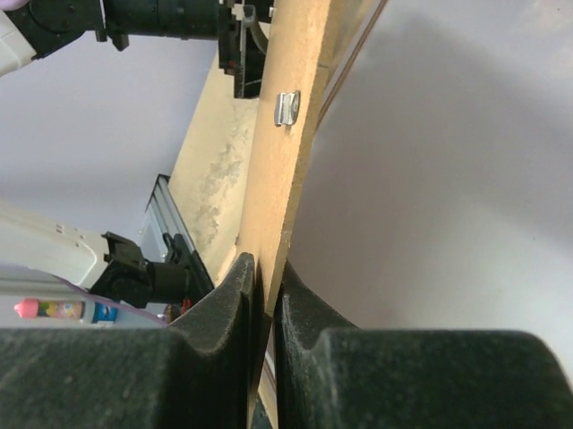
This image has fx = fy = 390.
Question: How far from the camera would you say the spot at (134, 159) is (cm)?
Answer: 75.9 cm

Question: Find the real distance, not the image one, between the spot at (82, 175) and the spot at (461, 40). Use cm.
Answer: 67.9 cm

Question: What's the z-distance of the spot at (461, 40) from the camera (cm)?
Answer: 30.2 cm

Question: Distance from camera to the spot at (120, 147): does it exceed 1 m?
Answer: No

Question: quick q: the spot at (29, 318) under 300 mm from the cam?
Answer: No

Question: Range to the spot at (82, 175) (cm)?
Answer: 72.9 cm

